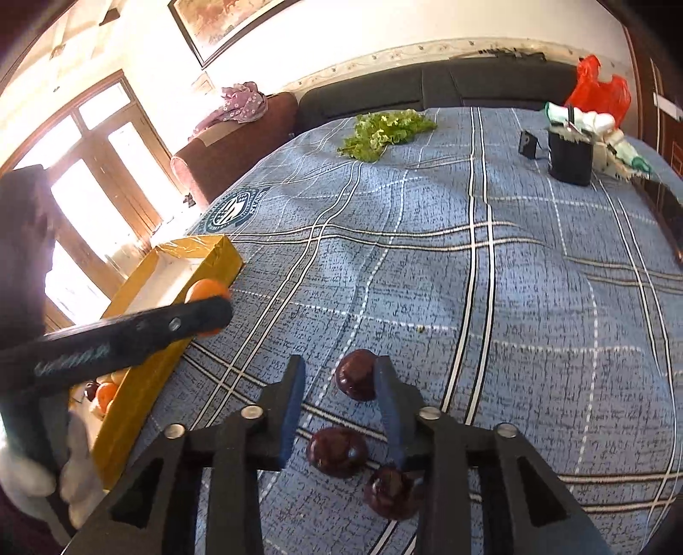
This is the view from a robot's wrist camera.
Determine the distance from point column 231, row 354 to point column 395, row 95. Give it in centimetres. Roughly is fine. Answer: Approx. 146 cm.
the depth at point column 183, row 194 (centimetres)? Roughly is fine. Answer: Approx. 279 cm.
What's the distance between point column 181, row 470 and point column 192, row 126 (centimetres)? Roughly is fine. Answer: Approx. 316 cm.
